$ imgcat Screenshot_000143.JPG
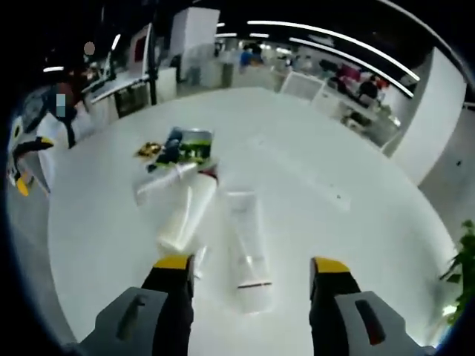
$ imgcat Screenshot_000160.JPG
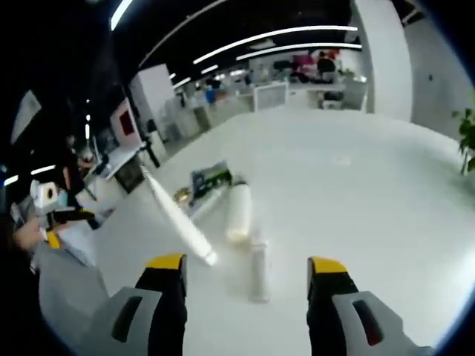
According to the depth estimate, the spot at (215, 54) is 355 centimeters from the camera.
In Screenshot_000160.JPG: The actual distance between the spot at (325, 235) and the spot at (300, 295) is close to 11 centimeters.
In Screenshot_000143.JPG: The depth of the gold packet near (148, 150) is 31 centimeters.
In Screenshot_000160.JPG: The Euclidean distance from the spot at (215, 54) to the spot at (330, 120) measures 500 centimeters.
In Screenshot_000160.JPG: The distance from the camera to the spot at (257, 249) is 21 centimeters.
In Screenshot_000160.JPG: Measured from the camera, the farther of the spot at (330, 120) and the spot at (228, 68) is the spot at (228, 68).
